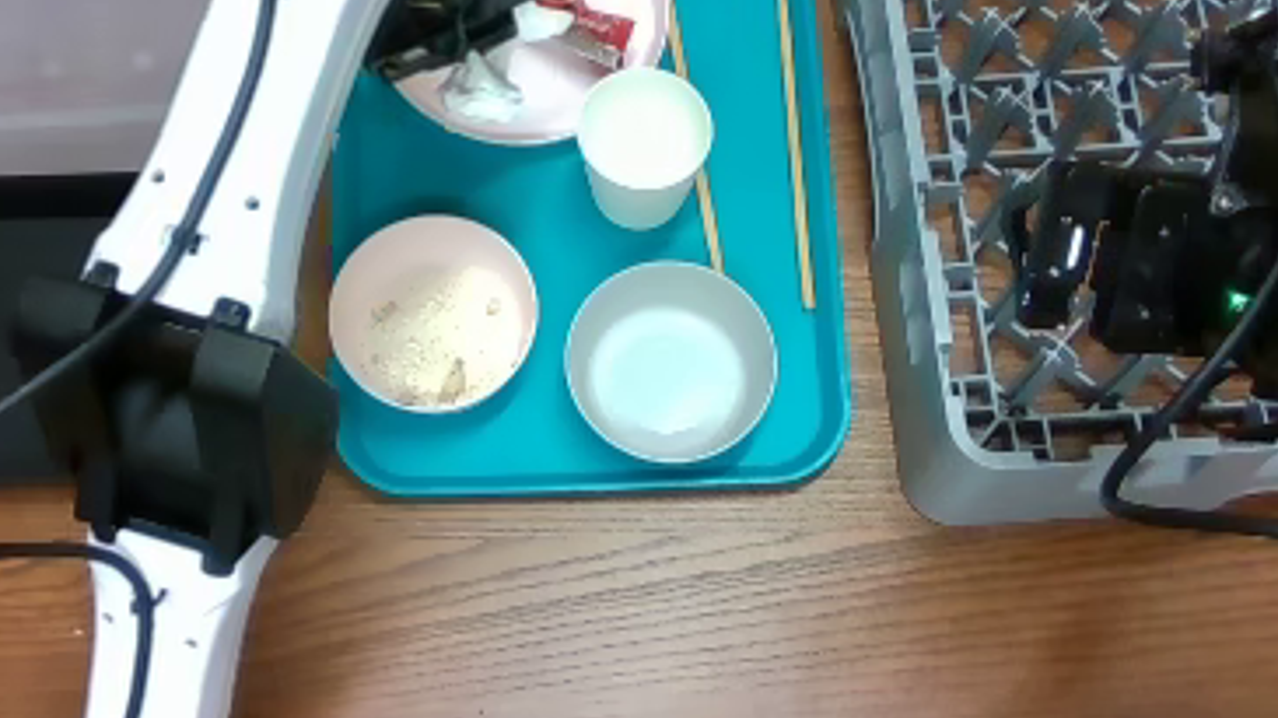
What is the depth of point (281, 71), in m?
0.546
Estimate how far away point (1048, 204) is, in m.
0.611
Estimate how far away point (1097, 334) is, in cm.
61.0
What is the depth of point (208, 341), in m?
0.524
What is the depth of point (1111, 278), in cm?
60.2
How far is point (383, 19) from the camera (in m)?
0.742
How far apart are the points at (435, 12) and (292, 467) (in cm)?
24.9
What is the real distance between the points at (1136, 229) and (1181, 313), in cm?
3.7
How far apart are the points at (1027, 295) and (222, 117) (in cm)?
31.4
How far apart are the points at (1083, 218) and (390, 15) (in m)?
0.324
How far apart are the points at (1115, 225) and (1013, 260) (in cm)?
7.0
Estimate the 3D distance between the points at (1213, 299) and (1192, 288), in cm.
1.4
